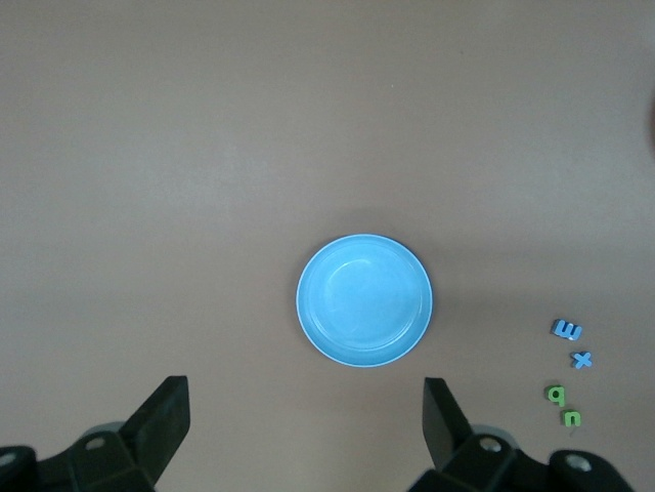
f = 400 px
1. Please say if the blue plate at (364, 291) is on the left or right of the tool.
I'm going with right.
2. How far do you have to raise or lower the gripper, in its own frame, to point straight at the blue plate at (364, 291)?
Shift 0.038 metres down.
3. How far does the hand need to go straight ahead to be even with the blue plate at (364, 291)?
Looks like 0.434 metres.
